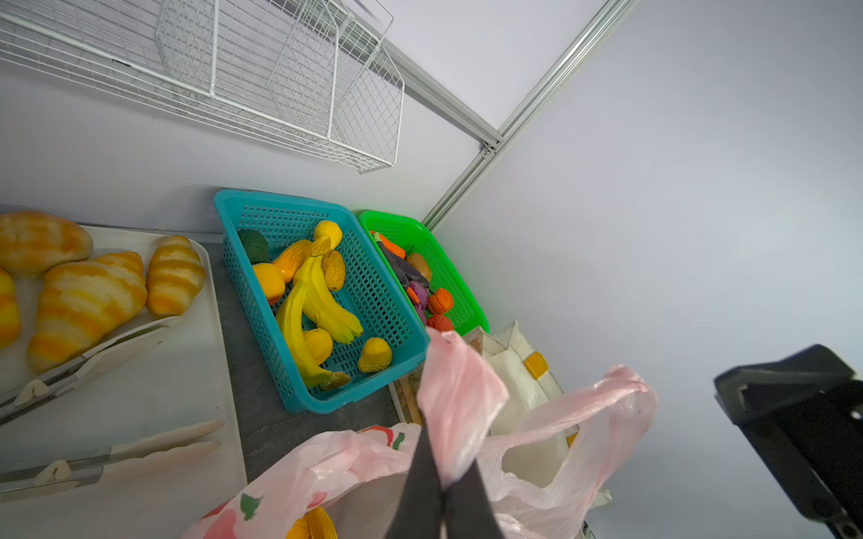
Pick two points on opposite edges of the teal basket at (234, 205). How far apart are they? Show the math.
Actual span ~ 35.8 cm
Edges: (280, 194), (365, 396)
Span in pixels = sqrt((365 - 280)**2 + (396 - 194)**2) = 219 px
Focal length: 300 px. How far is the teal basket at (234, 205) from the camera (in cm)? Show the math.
Depth = focal length * actual span / span in pixels = 300 * 35.8 / 219 = 49.0 cm
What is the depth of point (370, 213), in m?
0.721
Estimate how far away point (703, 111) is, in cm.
59.7
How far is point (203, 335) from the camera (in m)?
0.412
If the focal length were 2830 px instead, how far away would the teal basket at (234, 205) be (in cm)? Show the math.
Depth = focal length * actual span / span in pixels = 2830 * 35.8 / 219 = 462.6 cm
